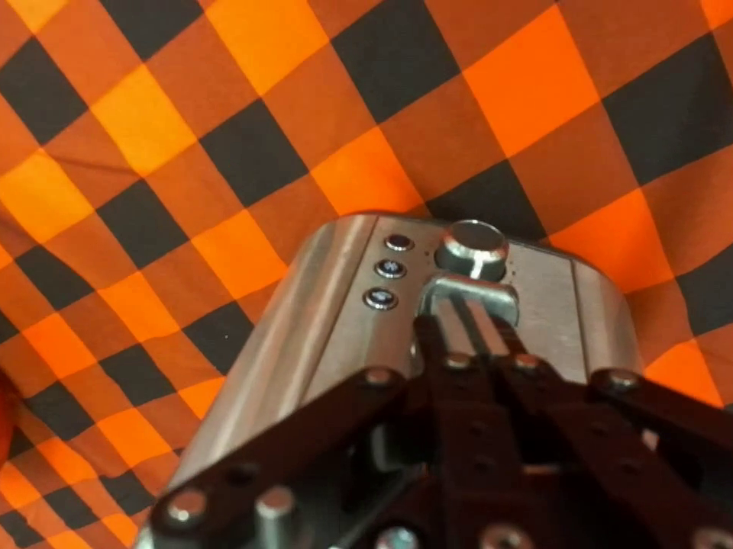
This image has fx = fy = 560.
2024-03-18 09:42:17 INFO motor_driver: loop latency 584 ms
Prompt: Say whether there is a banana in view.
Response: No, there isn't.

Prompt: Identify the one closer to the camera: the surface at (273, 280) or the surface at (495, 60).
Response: The surface at (495, 60) sits closer.

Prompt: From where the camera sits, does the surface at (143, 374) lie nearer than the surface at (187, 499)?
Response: No.

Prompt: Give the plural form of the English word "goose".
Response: Geese

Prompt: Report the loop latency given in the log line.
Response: The loop latency is 584 ms.

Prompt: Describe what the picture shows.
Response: A dark robotic gripper reaches over a silver toaster-like appliance with a dial and three buttons, set on an orange and black checkered cloth.

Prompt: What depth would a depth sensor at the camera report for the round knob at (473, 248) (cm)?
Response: The round knob at (473, 248) sits about 19.6 cm away.

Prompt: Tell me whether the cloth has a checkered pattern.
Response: Yes, it's checkered.

